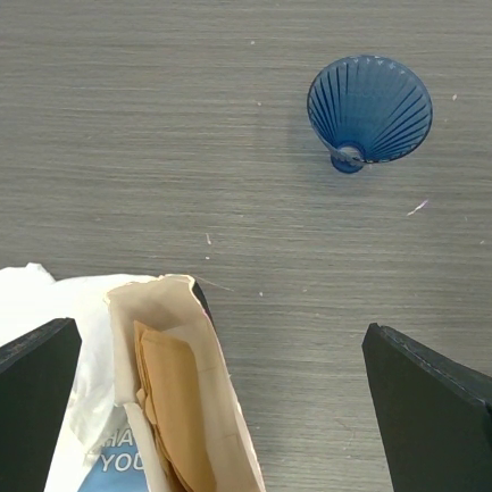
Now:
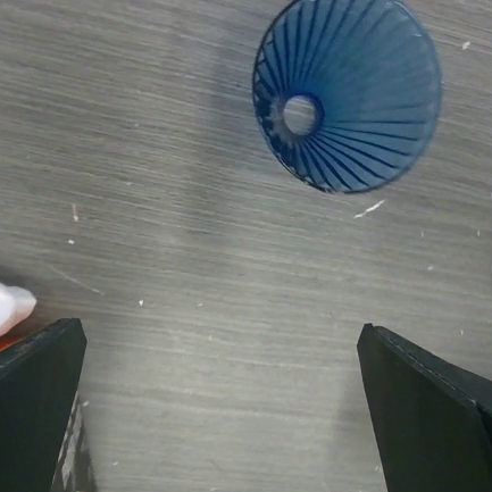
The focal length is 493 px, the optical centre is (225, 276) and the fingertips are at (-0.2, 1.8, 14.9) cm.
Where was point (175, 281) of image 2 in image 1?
[283, 275]
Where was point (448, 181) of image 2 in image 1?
[473, 180]
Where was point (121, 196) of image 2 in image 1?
[237, 224]
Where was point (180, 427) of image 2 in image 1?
[306, 391]
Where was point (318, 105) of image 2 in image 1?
[360, 147]
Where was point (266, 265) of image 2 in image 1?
[349, 256]
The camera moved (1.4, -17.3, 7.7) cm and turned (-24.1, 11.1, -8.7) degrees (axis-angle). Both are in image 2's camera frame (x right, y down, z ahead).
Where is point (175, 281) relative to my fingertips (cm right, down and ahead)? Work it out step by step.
Same point in image 1: (283, 275)
Lens distortion: small
Corrected for the turn = (283, 275) rotated by (24.1, -11.1, 8.7) degrees = (203, 57)
Shift in y = 57 - 281 = -224 px
Pixels from centre = 57 - 276 = -219 px
Depth = (focal length * move down - pixels from centre * move ahead) / shift = (493 * (-17.3) - (-219) * 7.7) / (-224) = (-8528.9 - (-1686.3)) / (-224) = -6842.6 / (-224) = 30.5 cm
Right of the camera = (x - centre x) * depth / focal length = (175 - 225) * 30.5 / 493 = -3.1 cm
Down from the camera = (y - centre y) * depth / focal length = (281 - 276) * 30.5 / 493 = 0.3 cm
From the fingertips = (right, down, depth) - fingertips = (-3.1, 0.3, 30.5) - (-0.2, 1.8, 14.9) = (-2.9, -1.5, 15.6) cm
Would closing now pinch that exact spot? no
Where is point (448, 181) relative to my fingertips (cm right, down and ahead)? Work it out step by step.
Same point in image 1: (473, 180)
Lens distortion: small
Corrected for the turn = (473, 180) rotated by (24.1, -11.1, 8.7) degrees = (421, -11)
Shift in y = -11 - 181 = -192 px
Pixels from centre = -11 - 276 = -287 px
Depth = (focal length * move down - pixels from centre * move ahead) / shift = (493 * (-17.3) - (-287) * 7.7) / (-192) = (-8528.9 - (-2209.9)) / (-192) = -6319 / (-192) = 32.9 cm
Right of the camera = (x - centre x) * depth / focal length = (448 - 225) * 32.9 / 493 = 14.9 cm
Down from the camera = (y - centre y) * depth / focal length = (181 - 276) * 32.9 / 493 = -6.3 cm
From the fingertips = (right, down, depth) - fingertips = (14.9, -6.3, 32.9) - (-0.2, 1.8, 14.9) = (15.1, -8.1, 18.0) cm
Would closing now pinch that exact spot? no
